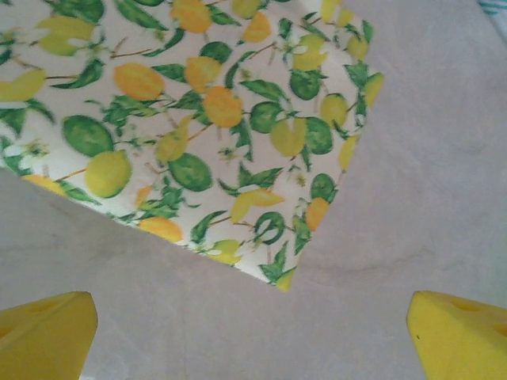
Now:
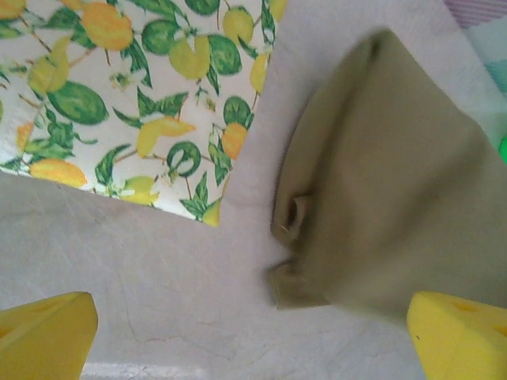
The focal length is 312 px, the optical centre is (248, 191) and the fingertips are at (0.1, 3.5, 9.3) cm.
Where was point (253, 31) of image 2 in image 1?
[346, 115]
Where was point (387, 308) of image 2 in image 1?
out of view
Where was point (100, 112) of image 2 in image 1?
[206, 180]
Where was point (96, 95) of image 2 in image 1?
[205, 166]
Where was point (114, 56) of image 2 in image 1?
[225, 133]
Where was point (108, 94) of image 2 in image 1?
[216, 165]
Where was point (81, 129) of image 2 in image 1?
[189, 194]
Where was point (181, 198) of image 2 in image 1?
[261, 263]
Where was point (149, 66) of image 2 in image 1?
[252, 142]
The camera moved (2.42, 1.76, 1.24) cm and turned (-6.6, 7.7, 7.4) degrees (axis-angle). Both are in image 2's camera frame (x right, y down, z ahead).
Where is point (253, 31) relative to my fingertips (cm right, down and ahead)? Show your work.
Match in image 1: (346, 115)
Lens distortion: small
With the camera's turn undone = (346, 115) rotated by (6.6, -7.7, -7.4) degrees = (292, 69)
Shift in x = 292 − 253 = 39 px
Pixels from centre = 292 − 248 = 44 px
Depth = (focal length × move right − pixels from centre × move ahead) ÷ shift = (312 × 2.42 − 44 × 1.24) ÷ 39 = (755.04 − 54.56) ÷ 39 = 700.48 ÷ 39 = 18.0 cm
Right of the camera = (x − centre x) × depth ÷ focal length = (253 − 248) × 18.0 ÷ 312 = 0.3 cm
Down from the camera = (y − centre y) × depth ÷ focal length = (31 − 191) × 18.0 ÷ 312 = -9.2 cm
From the fingertips = (right, down, depth) − fingertips = (0.3, -9.2, 18.0) − (0.1, 3.5, 9.3) = (0.2, -12.7, 8.7) cm
Between the fingers? no
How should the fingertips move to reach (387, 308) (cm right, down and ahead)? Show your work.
Match in image 1: out of view, so can't triangulate
Depth ≈ 28.6 cm
Right of the camera ≈ 12.9 cm
Down from the camera ≈ 10.9 cm
From the fingertips = (right, down, depth) − fingertips = (12.9, 10.9, 28.6) − (0.1, 3.5, 9.3) = (12.8, 7.4, 19.3) cm
Between the fingers? no
